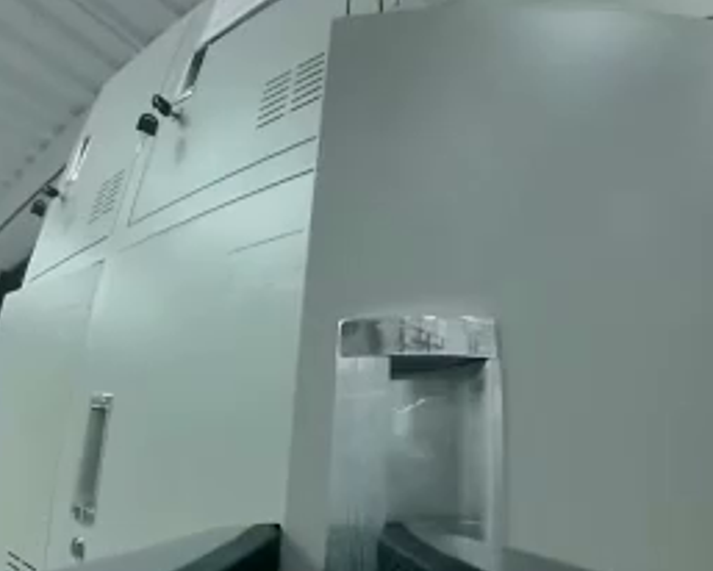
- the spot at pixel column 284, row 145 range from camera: 30.2cm
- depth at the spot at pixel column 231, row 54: 42.9cm
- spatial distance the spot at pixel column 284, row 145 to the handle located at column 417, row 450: 25.5cm
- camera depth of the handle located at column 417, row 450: 10.7cm
